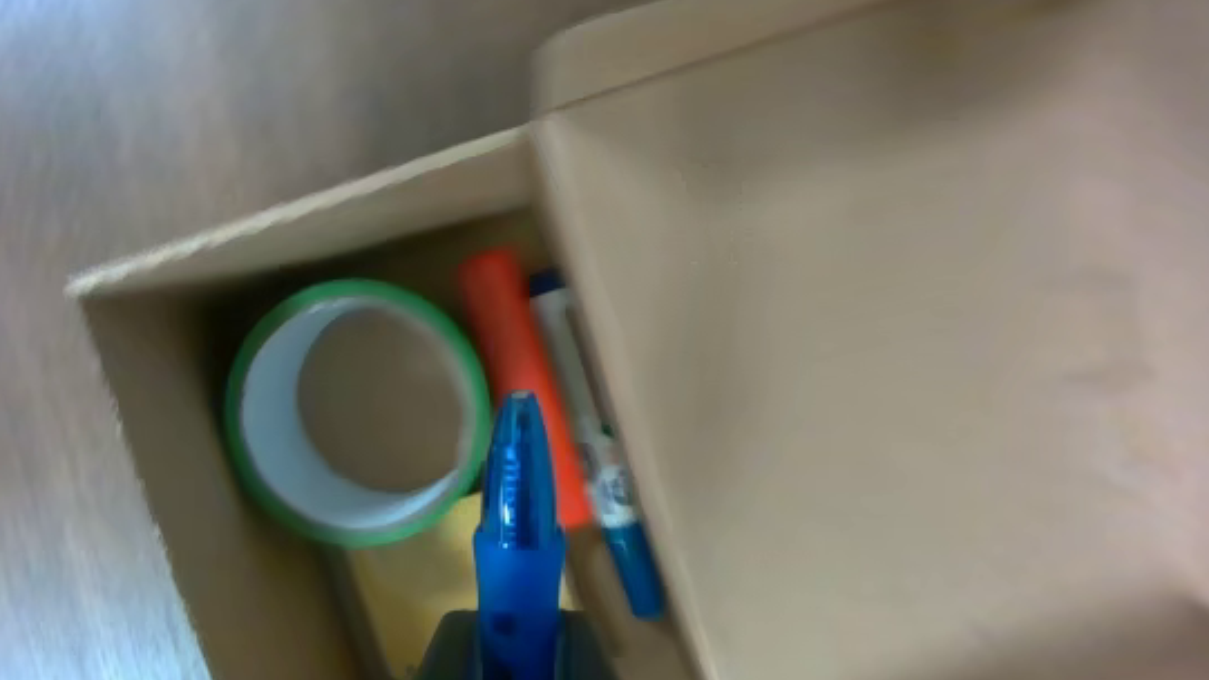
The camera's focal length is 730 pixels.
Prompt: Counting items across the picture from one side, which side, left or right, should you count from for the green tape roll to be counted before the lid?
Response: Left

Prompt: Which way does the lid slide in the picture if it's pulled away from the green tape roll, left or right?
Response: Right

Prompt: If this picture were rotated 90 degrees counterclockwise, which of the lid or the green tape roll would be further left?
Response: The lid

